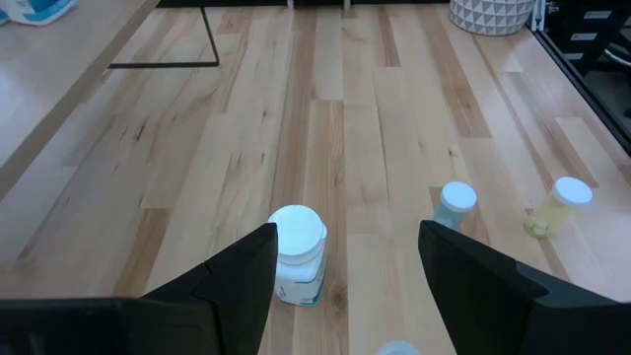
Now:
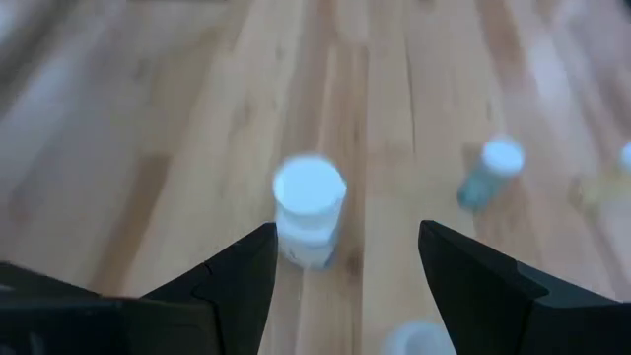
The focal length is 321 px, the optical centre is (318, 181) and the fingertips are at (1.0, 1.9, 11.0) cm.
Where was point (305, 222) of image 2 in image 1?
[294, 262]
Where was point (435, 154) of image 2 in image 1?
[406, 195]
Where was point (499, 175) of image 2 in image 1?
[457, 211]
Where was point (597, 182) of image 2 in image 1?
[545, 212]
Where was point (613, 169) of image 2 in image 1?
[553, 199]
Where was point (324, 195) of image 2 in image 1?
[309, 237]
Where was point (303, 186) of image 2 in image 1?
[291, 229]
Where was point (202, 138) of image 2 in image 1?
[198, 191]
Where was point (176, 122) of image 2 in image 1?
[174, 178]
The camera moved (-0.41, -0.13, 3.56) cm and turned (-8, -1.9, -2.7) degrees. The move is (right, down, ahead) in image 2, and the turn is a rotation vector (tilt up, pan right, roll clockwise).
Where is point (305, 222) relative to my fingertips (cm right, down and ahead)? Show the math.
In image 1: (294, 262)
Lens distortion: small
Without the rotation = (294, 262) rotated by (8, 1.9, 2.7) degrees = (303, 215)
Disparity in y = 215 - 222 = -7 px, too small to triangulate
Depth by eye ~ 17.8 cm
Right of the camera = (x - centre x) * depth / focal length = (305 - 318) * 17.8 / 321 = -0.7 cm
Down from the camera = (y - centre y) * depth / focal length = (222 - 181) * 17.8 / 321 = 2.3 cm
From the fingertips = (right, down, depth) - fingertips = (-0.7, 2.3, 17.8) - (1.0, 1.9, 11.0) = (-1.7, 0.4, 6.8) cm
Between the fingers? no
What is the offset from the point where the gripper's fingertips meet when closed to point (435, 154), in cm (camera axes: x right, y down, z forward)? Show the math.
In image 1: (406, 195)
Lens distortion: small
Without the rotation = (406, 195) rotated by (8, 1.9, 2.7) degrees = (418, 154)
Disparity in x = 418 - 435 = -17 px
Pixels from centre = 418 - 318 = 100 px
Depth = (focal length * move right - pixels from centre * move ahead) / disparity = (321 * (-0.41) - 100 * 3.56) / (-17) = (-131.61 - 356) / (-17) = -487.61 / (-17) = 28.7 cm
Right of the camera = (x - centre x) * depth / focal length = (435 - 318) * 28.7 / 321 = 10.5 cm
Down from the camera = (y - centre y) * depth / focal length = (154 - 181) * 28.7 / 321 = -2.4 cm
From the fingertips = (right, down, depth) - fingertips = (10.5, -2.4, 28.7) - (1.0, 1.9, 11.0) = (9.5, -4.3, 17.7) cm
Between the fingers? no
